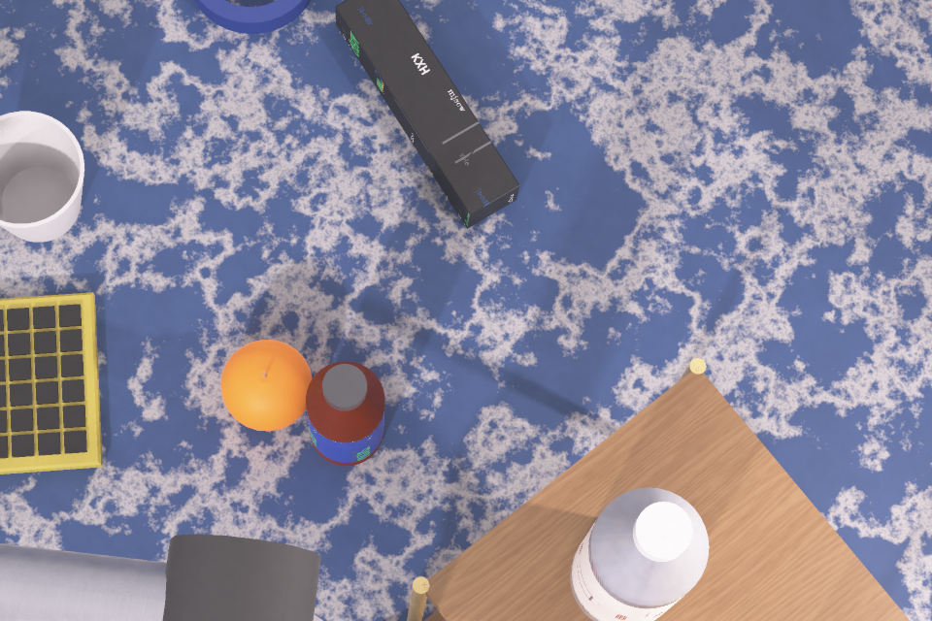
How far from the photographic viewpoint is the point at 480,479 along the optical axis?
5.508 feet

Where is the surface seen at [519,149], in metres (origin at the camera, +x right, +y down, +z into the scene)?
(0.041, -0.123, 1.741)

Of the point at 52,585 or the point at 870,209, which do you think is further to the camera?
the point at 870,209

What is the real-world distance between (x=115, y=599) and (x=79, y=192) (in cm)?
65.6

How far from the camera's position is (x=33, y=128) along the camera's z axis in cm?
166.1

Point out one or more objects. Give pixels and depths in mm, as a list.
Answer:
- cup [39, 176]: 1716 mm
- bottle [639, 557]: 1213 mm

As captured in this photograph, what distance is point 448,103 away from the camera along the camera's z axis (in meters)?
1.705

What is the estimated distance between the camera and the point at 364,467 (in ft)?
5.503

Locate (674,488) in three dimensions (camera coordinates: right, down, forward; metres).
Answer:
(0.128, 0.110, 1.398)

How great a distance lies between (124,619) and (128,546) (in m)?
0.642

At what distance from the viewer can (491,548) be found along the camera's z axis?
1.385 metres

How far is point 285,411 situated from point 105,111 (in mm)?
286

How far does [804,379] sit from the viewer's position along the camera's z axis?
5.601 ft

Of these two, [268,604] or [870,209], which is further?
[870,209]

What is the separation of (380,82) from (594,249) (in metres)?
0.206

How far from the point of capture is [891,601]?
138.7 centimetres

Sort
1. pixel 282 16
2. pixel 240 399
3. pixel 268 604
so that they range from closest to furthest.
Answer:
pixel 268 604, pixel 240 399, pixel 282 16

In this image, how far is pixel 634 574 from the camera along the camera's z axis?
4.017 feet
